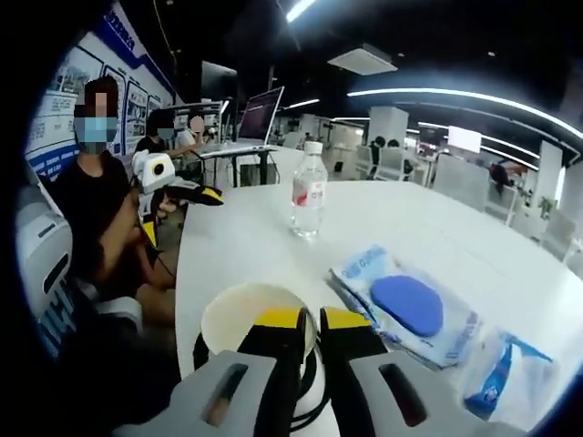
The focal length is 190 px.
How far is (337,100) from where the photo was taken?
178.09 inches

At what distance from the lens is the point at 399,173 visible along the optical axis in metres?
2.606

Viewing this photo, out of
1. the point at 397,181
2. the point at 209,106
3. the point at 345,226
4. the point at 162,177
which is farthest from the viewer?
the point at 209,106

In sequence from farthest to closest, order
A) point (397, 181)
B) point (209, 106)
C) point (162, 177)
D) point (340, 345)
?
point (209, 106) > point (397, 181) > point (162, 177) > point (340, 345)

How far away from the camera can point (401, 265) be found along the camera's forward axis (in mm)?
270

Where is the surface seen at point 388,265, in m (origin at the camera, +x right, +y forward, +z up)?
(0.120, 0.270, -0.066)

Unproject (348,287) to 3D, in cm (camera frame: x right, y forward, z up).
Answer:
(5.0, 23.3, -8.3)

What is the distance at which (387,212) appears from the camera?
546mm

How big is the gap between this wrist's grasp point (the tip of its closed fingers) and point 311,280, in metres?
0.141

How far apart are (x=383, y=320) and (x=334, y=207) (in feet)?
1.275

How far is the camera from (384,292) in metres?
0.225

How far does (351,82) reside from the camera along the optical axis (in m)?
3.942

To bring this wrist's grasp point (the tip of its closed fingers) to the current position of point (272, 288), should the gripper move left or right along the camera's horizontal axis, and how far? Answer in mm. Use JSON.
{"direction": "left", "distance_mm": 38}

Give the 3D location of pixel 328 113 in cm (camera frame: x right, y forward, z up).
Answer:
(53.3, 470.6, 299.8)

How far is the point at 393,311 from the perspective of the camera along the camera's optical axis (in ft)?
0.648

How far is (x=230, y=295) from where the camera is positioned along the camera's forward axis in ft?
0.420

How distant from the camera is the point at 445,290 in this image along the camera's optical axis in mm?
213

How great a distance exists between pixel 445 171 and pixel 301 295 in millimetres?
1450

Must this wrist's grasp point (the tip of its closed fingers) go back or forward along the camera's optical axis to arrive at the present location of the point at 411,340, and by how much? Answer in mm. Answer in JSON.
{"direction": "forward", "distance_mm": 30}

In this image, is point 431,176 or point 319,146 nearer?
point 319,146

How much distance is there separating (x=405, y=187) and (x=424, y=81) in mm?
3677

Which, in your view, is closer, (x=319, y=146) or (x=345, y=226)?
(x=319, y=146)

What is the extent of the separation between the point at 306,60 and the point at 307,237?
13.912 ft

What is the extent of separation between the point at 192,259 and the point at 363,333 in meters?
0.295

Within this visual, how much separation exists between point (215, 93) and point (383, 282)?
1.674 m

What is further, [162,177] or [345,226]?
[345,226]

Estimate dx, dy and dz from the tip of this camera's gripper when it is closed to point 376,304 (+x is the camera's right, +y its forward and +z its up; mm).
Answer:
(73, 86, -47)
